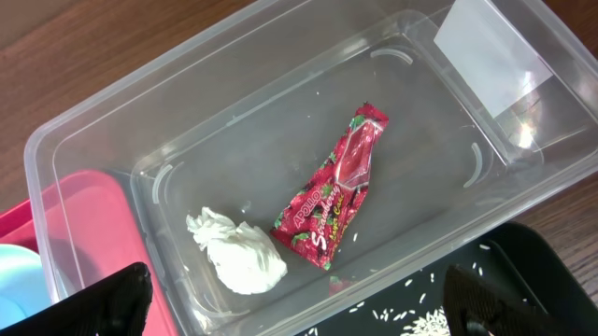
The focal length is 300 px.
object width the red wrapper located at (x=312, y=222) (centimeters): 4.4
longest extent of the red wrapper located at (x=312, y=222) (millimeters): 134
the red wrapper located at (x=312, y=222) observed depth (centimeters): 24.5
